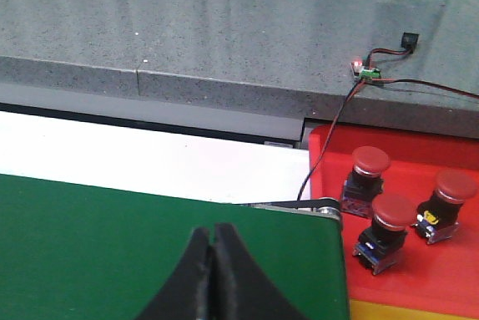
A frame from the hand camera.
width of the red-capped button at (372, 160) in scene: 4 cm
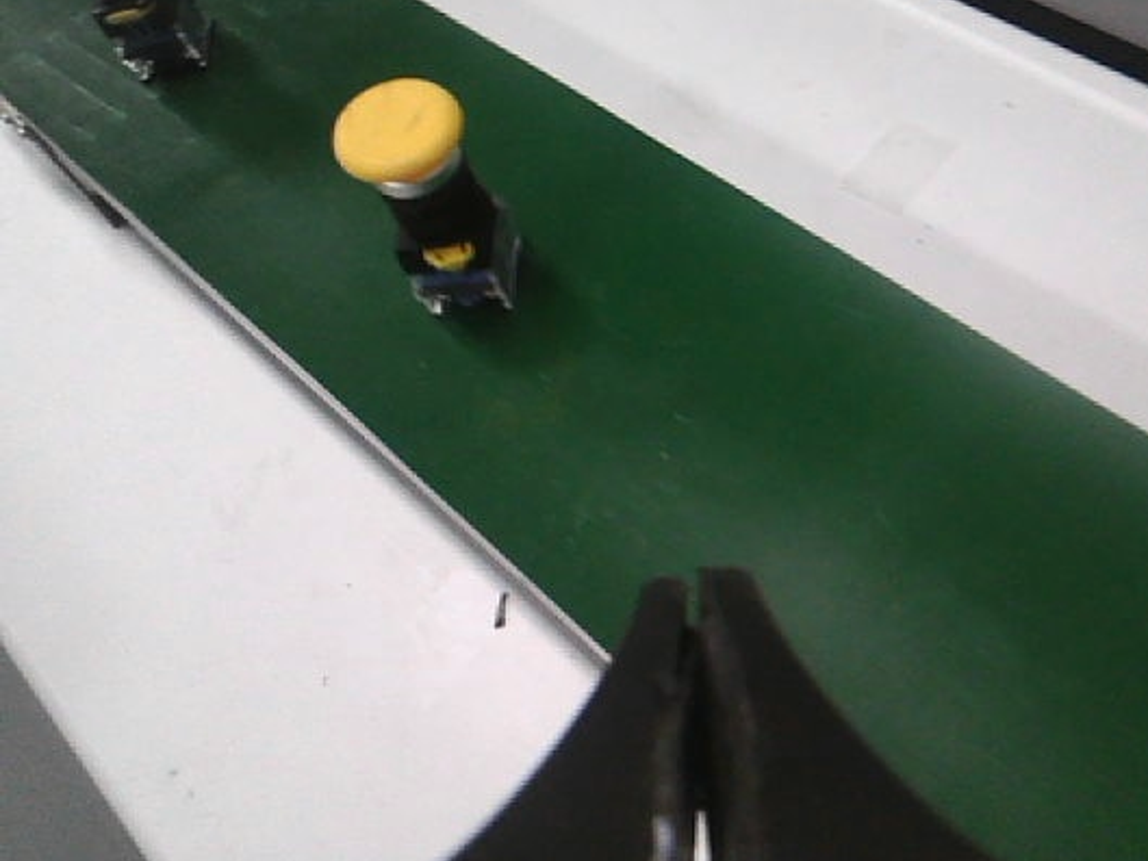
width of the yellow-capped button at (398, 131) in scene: 4 cm
